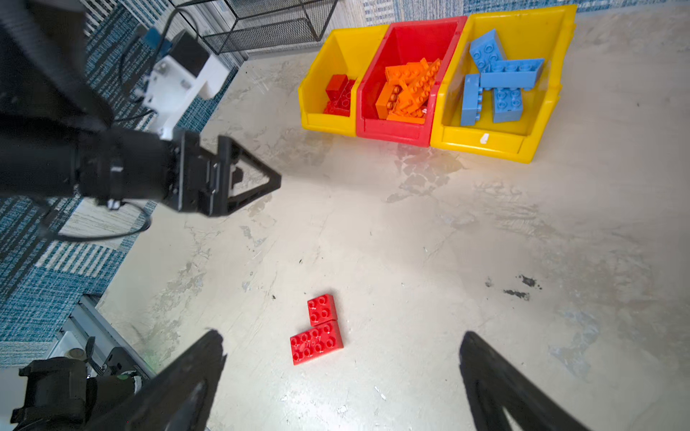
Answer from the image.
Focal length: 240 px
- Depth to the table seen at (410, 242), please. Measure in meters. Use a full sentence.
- Seen from the camera, the table seen at (410, 242) lies at a depth of 0.330 m.
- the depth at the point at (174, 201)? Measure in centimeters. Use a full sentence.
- The camera is separated from the point at (174, 201) by 21.1 cm.
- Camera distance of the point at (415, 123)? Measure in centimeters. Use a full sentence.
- From where the picture was taken, the point at (415, 123) is about 36.1 cm away.
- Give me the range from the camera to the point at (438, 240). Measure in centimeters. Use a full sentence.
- The point at (438, 240) sits 31.8 cm from the camera.
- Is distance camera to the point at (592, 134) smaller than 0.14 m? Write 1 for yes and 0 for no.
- 0
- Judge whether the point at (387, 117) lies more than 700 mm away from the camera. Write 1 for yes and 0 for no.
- 0
